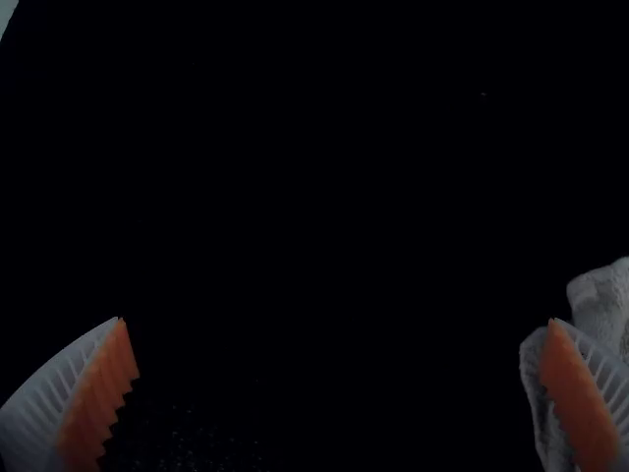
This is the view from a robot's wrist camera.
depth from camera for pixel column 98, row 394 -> The depth is 9.4 centimetres.
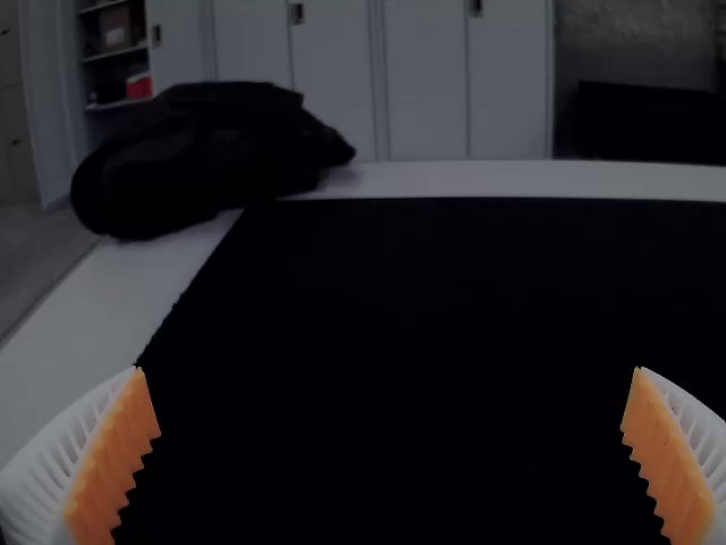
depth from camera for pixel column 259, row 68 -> The depth is 337.8 centimetres.
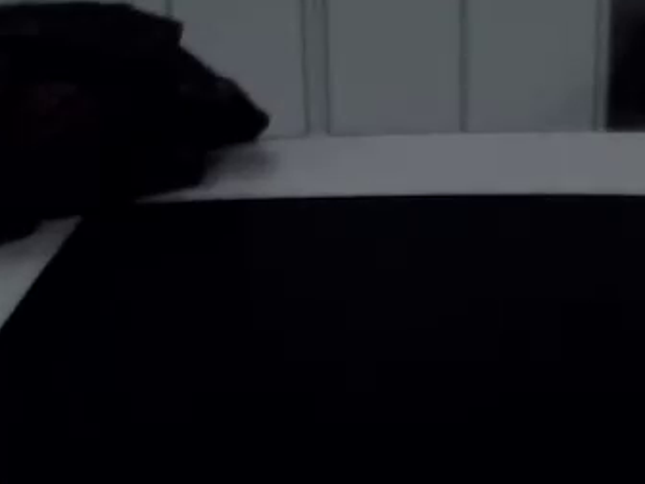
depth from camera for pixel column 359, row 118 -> The depth is 362.1 centimetres.
